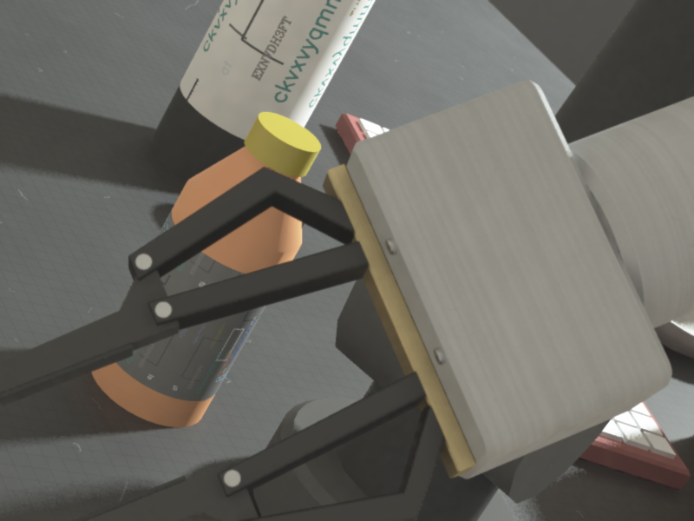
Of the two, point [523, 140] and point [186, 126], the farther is point [186, 126].
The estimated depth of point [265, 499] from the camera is 742mm.
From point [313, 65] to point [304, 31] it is 23mm.
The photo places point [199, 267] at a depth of 739mm.
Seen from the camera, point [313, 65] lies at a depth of 990mm.
